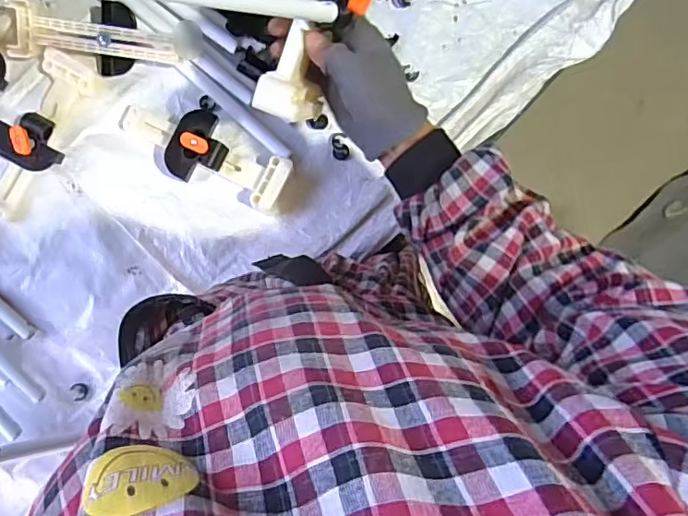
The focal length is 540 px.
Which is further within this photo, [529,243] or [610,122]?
[610,122]

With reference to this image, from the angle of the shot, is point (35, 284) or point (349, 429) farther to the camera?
point (35, 284)

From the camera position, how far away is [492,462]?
0.560 feet

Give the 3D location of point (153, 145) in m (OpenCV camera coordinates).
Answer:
(-0.221, -0.130, 0.594)

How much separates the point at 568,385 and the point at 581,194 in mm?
1411

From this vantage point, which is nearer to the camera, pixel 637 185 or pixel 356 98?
pixel 356 98

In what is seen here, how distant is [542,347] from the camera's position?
1.153 feet

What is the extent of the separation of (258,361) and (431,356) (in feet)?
0.22

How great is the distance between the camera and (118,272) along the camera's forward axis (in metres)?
0.58

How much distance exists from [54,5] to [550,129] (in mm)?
1247

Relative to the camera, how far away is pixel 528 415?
20.8 cm

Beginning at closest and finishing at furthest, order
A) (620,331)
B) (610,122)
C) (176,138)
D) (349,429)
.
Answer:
(349,429), (620,331), (176,138), (610,122)

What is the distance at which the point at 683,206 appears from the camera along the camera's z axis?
148.7cm

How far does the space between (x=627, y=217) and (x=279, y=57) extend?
1.29 meters

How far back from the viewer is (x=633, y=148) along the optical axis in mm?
1473

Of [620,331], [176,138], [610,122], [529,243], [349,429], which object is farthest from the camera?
[610,122]

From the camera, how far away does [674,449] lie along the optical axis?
17.9 centimetres

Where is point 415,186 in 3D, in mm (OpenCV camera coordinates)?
(53, -58, 438)

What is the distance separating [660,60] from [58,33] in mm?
1411

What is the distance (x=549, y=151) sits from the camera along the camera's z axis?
1498 mm

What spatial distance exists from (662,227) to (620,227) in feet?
0.32

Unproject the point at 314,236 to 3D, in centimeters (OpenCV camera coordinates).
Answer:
(-3.6, -2.4, 59.8)

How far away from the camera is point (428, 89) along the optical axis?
64.2 centimetres
